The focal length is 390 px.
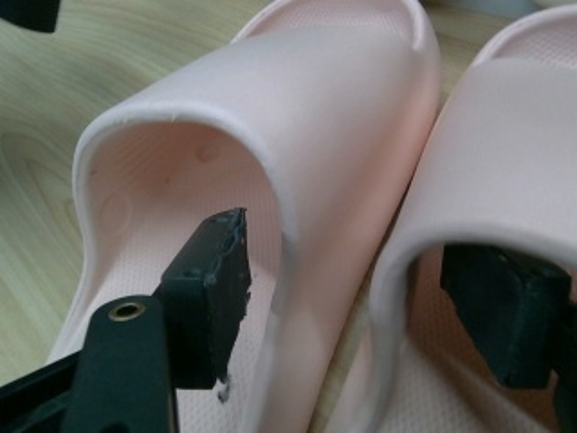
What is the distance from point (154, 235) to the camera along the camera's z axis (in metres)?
0.174

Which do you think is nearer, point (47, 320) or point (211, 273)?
point (211, 273)

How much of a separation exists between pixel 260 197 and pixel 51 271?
0.358 feet

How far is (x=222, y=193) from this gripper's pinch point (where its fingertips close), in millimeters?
83

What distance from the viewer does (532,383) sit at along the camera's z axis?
7.2 centimetres

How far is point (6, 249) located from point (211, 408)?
0.146m

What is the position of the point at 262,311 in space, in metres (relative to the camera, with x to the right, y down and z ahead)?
(-0.010, 0.036, 0.150)

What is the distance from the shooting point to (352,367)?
130 millimetres

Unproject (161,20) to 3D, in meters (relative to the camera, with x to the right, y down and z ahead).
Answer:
(-0.086, -0.133, 0.270)

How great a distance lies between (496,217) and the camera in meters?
0.072

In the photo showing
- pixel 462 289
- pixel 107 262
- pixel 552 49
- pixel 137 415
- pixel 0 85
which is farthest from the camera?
pixel 0 85

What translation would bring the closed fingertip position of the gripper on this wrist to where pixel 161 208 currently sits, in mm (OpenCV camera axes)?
(-72, -10, 65)

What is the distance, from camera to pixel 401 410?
0.100 m

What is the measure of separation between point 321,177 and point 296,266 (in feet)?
0.062

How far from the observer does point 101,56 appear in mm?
269

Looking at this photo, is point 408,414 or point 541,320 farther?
point 408,414

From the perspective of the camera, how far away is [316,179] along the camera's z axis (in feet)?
0.258

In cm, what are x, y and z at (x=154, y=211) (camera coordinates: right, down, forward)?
(-5.8, -0.2, 17.5)

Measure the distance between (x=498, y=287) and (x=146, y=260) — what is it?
13.9cm

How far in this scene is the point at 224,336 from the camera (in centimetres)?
7.3

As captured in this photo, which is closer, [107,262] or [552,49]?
[552,49]

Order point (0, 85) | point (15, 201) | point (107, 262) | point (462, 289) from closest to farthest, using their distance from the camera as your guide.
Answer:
1. point (462, 289)
2. point (107, 262)
3. point (15, 201)
4. point (0, 85)

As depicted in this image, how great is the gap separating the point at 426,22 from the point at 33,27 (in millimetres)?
148

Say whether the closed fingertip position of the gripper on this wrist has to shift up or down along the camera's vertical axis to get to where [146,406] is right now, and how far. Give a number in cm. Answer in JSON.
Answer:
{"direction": "down", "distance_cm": 1.6}

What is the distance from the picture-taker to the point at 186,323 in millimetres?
66

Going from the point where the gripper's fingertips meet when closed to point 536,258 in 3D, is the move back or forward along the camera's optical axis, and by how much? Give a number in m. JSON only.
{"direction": "back", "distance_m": 0.040}

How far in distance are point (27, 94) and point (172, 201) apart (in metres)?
0.173
